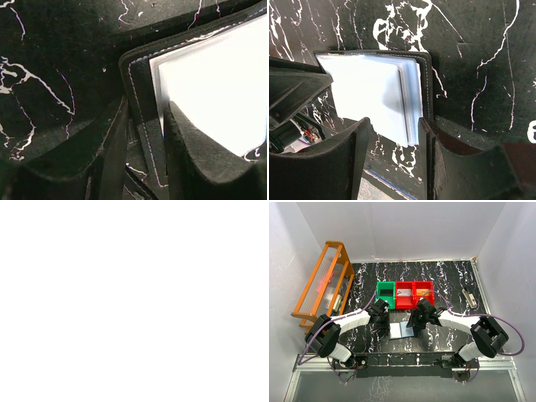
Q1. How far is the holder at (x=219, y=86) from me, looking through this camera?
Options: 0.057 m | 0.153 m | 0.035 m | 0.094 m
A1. 0.153 m

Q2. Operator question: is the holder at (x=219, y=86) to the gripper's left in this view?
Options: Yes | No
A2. No

